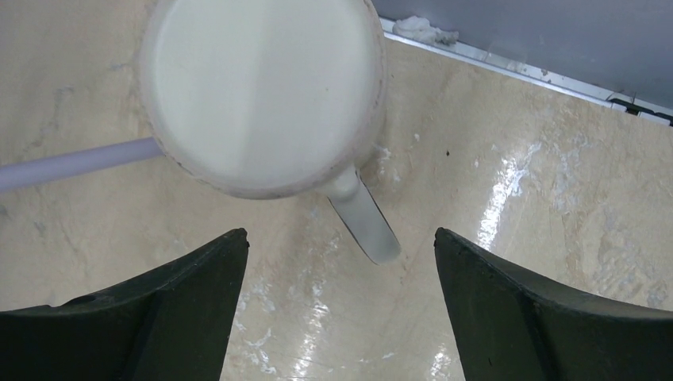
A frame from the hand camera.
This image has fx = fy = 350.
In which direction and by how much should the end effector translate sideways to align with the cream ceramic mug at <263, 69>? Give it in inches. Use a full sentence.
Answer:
To line the gripper up with the cream ceramic mug at <263, 69>, it needs to move 1.1 inches left.
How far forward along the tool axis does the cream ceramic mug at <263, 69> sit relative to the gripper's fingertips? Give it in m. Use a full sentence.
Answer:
For the fingertips to be even with the cream ceramic mug at <263, 69>, the arm must advance 0.041 metres.
